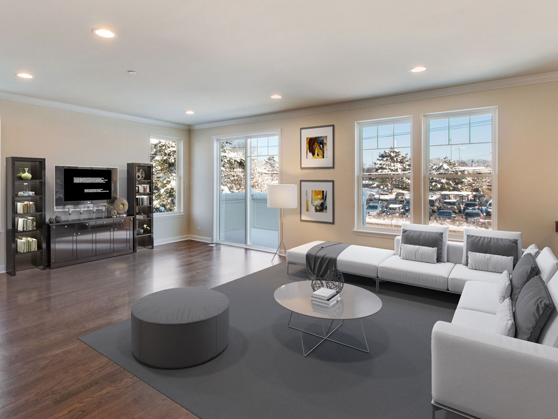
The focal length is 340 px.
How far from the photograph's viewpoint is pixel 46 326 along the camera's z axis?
126 inches

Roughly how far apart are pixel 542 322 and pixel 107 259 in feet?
19.7

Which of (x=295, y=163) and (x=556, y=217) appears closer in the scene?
(x=556, y=217)

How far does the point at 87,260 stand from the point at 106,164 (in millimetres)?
1836

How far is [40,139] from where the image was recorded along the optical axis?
5438 mm

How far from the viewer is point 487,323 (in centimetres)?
249

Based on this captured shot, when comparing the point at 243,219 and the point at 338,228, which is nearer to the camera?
the point at 338,228

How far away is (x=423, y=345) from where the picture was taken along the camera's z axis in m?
2.87

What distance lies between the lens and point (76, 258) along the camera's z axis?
5558 millimetres

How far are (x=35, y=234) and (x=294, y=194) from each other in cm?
420

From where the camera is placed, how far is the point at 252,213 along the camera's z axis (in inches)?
279

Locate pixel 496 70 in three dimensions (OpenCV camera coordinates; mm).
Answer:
(2514, -1606, 4012)

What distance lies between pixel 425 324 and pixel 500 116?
2.92 metres

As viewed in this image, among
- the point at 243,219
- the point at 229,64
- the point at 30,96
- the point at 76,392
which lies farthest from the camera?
the point at 243,219

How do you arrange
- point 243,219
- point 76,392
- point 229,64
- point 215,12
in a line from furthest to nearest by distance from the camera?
point 243,219 > point 229,64 > point 215,12 > point 76,392

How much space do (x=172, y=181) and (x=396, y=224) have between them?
490 centimetres

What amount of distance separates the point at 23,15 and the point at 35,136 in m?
3.34

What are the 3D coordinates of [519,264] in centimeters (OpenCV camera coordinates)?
(209, 48, 302)

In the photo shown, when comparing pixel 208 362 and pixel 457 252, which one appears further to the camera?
pixel 457 252

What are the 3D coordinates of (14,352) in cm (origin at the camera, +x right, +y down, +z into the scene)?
(-212, 115, 271)

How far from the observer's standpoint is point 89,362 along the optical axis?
258 centimetres

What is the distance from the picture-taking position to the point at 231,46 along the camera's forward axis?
10.8 feet

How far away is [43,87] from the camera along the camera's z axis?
4.65m
